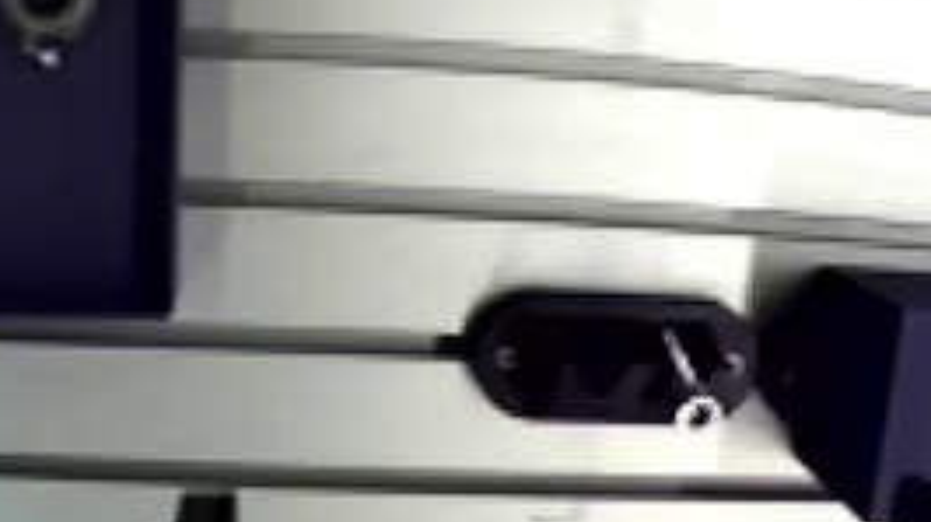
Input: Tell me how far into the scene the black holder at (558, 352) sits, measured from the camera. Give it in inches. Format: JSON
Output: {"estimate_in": 17.8}
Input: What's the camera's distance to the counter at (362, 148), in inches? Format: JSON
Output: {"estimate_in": 17.6}
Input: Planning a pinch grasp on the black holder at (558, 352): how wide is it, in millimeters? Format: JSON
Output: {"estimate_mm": 45}
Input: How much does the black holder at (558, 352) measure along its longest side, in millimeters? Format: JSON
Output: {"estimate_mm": 107}
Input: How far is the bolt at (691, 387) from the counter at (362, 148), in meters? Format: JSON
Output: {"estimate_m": 0.139}
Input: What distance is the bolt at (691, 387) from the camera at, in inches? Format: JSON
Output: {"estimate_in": 17.8}
